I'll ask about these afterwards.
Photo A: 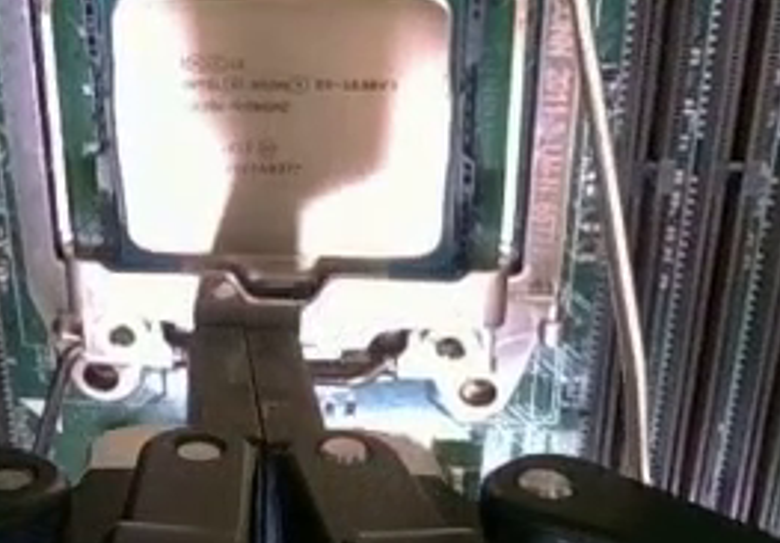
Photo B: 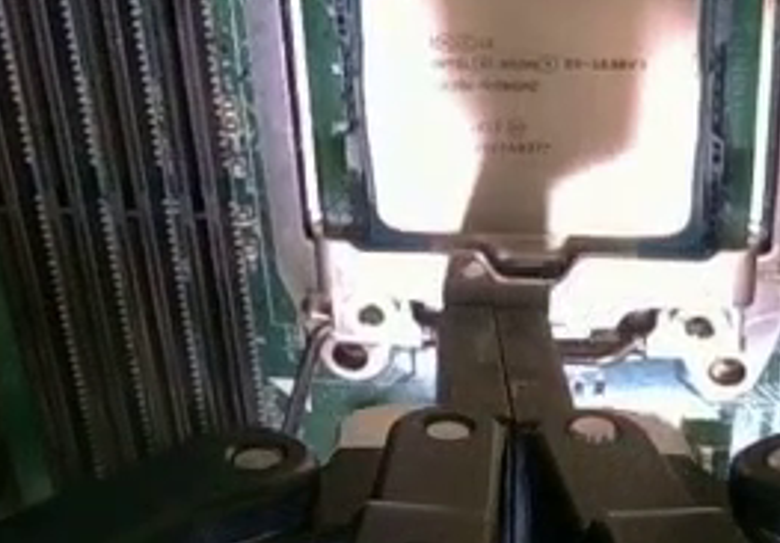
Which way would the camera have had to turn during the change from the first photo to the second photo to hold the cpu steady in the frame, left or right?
Right.
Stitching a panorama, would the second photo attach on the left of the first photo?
Yes.
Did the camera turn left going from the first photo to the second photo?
Yes.
